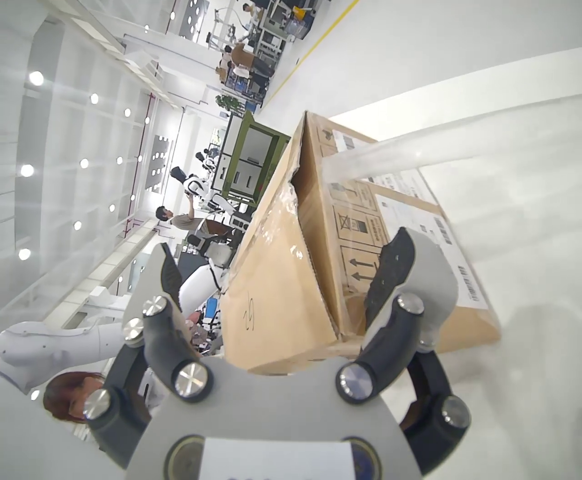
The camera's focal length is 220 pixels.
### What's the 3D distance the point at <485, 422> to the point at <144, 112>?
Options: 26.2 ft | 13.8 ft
26.2 ft

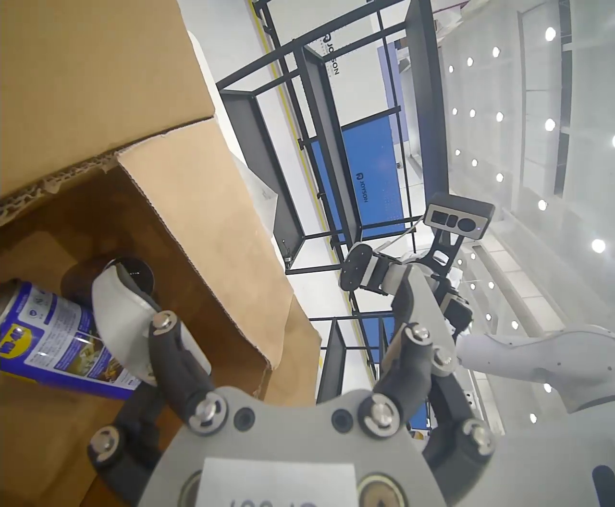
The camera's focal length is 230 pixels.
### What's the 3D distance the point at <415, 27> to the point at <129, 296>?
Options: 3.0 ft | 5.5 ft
3.0 ft

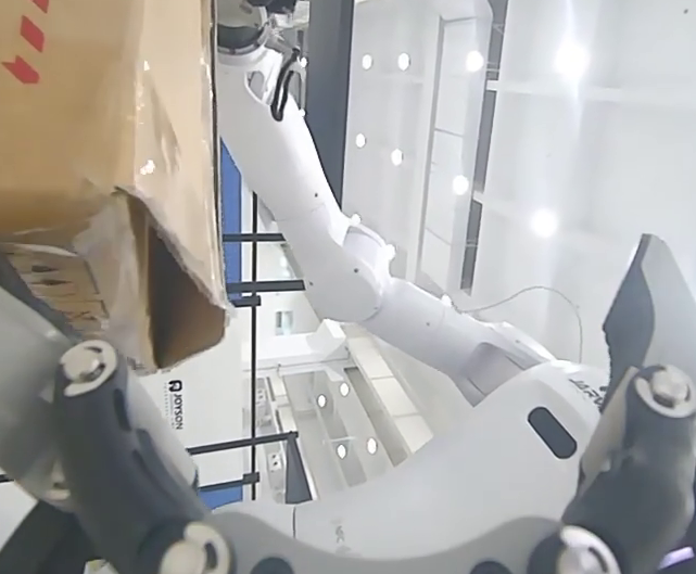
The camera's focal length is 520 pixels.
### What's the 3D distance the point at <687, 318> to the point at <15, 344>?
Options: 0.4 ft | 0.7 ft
0.4 ft

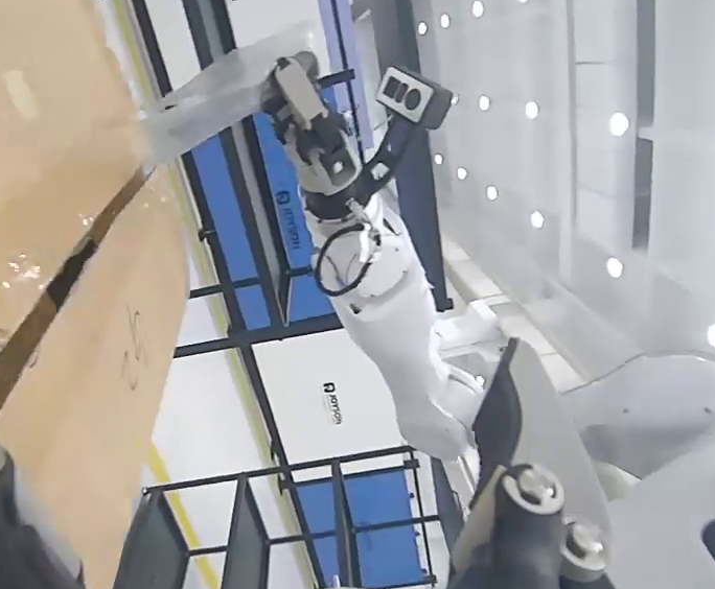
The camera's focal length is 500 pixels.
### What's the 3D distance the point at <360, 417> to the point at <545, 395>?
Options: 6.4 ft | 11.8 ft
11.8 ft

